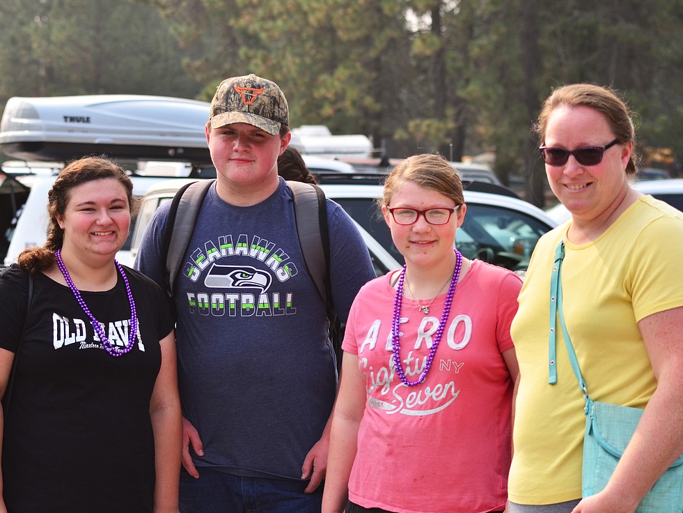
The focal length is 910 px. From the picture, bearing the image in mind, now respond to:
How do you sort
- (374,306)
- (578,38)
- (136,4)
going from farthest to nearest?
(136,4)
(578,38)
(374,306)

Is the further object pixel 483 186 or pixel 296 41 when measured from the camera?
pixel 296 41

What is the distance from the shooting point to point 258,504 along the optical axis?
303cm

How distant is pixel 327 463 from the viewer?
2893 mm

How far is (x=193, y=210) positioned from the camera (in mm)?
3107

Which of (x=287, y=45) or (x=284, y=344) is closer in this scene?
(x=284, y=344)

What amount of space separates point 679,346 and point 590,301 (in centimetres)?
24

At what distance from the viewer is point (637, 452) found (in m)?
2.10

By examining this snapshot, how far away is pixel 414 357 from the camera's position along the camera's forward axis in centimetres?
258

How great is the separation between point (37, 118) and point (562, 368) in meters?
7.11

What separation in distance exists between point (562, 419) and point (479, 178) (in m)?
12.4

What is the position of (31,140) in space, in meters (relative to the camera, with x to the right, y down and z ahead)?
(-2.82, -1.06, 8.30)

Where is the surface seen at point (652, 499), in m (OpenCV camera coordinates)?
(0.73, 0.57, 2.15)

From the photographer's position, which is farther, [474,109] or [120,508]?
[474,109]

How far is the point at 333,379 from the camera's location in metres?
3.13

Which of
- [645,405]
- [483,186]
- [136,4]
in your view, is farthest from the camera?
[136,4]

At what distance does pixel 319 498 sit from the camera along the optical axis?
3.10 metres

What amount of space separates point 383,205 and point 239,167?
1.76ft

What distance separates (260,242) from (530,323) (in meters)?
1.03

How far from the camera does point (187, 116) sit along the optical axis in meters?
8.89

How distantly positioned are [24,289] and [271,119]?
97 cm

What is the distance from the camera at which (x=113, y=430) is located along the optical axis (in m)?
2.78

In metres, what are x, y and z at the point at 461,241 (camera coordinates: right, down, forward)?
(0.82, -0.10, 6.24)
